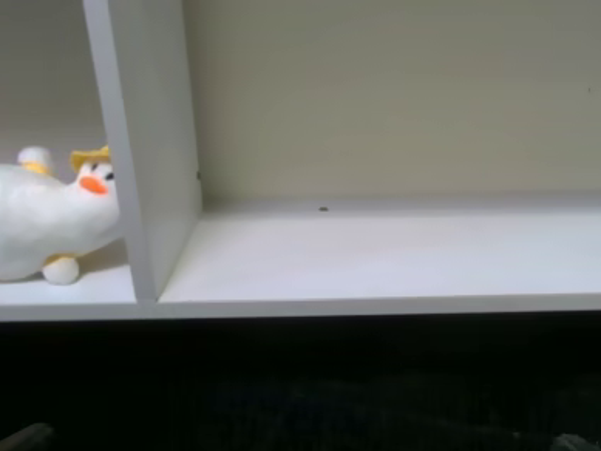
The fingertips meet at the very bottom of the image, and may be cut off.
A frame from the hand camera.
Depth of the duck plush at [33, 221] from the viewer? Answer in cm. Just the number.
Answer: 31.1
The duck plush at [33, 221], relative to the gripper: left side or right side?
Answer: left
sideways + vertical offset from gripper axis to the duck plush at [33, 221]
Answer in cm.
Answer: left by 17.1, down by 4.0
